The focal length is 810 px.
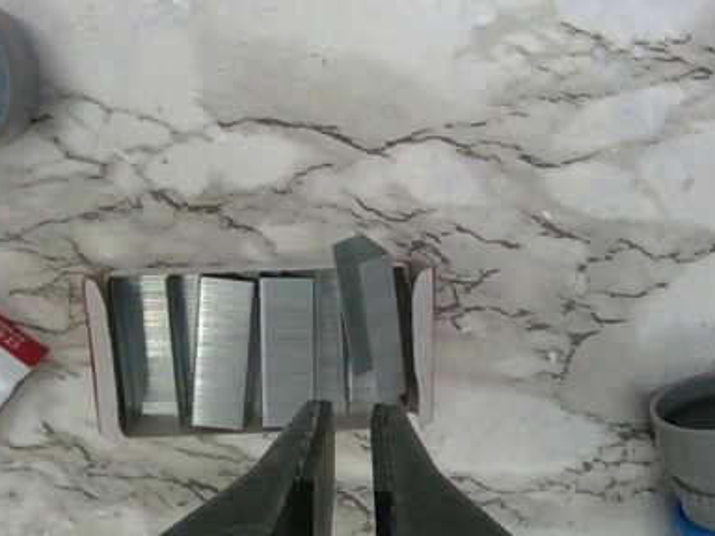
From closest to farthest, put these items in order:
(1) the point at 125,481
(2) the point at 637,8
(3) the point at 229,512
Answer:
(3) the point at 229,512 → (2) the point at 637,8 → (1) the point at 125,481

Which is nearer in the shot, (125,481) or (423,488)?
(423,488)

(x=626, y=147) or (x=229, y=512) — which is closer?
(x=229, y=512)

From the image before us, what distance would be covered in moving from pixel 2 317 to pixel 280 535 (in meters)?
0.131

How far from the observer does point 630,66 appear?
7.17 inches

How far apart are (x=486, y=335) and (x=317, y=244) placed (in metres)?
0.047

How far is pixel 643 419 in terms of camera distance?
7.94 inches

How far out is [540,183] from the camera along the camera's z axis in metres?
0.187

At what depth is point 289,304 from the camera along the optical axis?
0.608 ft

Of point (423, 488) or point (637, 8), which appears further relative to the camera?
point (637, 8)

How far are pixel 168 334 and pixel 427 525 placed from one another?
114mm

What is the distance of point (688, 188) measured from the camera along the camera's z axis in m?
0.189

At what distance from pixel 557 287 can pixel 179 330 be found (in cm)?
9.0

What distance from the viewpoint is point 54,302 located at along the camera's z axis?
0.191m

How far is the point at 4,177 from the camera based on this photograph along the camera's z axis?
0.184 m

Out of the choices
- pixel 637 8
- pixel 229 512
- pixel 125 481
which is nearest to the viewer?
pixel 229 512

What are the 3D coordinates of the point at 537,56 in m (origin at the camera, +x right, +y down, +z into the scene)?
(0.040, -0.047, 0.181)

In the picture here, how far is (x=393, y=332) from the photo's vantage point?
0.597 feet

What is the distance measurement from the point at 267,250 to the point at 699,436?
0.107 meters

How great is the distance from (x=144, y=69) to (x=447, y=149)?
69 millimetres

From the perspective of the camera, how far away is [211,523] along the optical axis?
8.8 cm

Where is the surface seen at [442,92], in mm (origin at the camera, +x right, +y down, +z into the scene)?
(19, -39, 182)

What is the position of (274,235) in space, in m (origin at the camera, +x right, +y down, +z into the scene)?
(-0.019, -0.007, 0.189)
